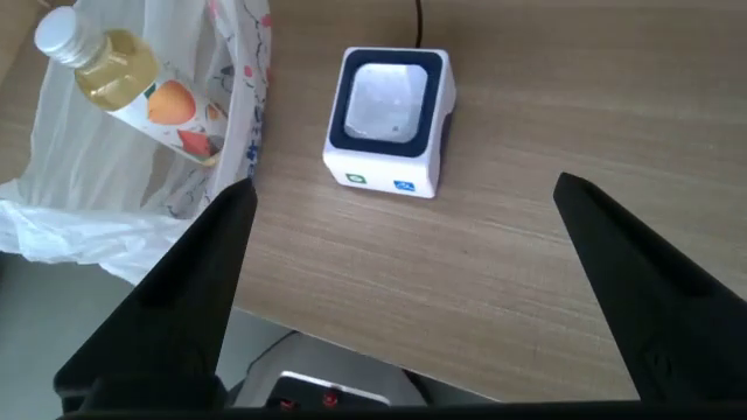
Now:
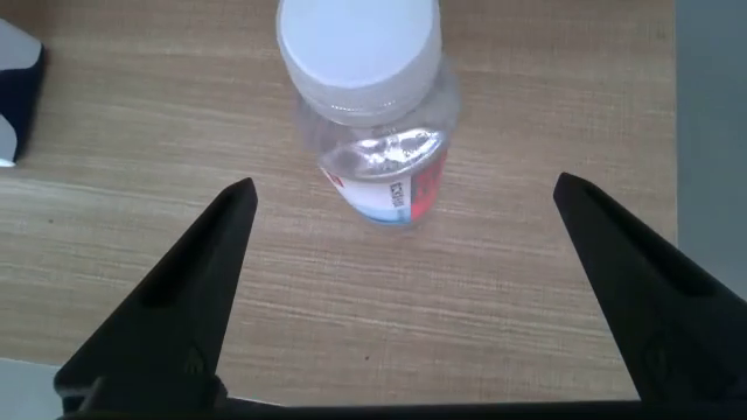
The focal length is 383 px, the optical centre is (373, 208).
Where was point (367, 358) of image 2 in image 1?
out of view
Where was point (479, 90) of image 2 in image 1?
out of view
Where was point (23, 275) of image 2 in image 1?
[442, 299]
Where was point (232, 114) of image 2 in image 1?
[655, 172]
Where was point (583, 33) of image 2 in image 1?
out of view
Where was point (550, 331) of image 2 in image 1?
out of view
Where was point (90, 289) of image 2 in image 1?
[510, 324]
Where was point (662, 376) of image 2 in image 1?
on the gripper
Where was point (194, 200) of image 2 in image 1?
hidden
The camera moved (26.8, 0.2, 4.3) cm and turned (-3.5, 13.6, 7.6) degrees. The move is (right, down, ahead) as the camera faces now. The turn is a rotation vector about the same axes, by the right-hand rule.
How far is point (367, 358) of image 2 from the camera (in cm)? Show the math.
In image 1: out of view, so can't triangulate
Depth by eye ≈ 27.7 cm
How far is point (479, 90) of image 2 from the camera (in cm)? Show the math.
In image 1: out of view, so can't triangulate
Depth by eye ≈ 31.0 cm
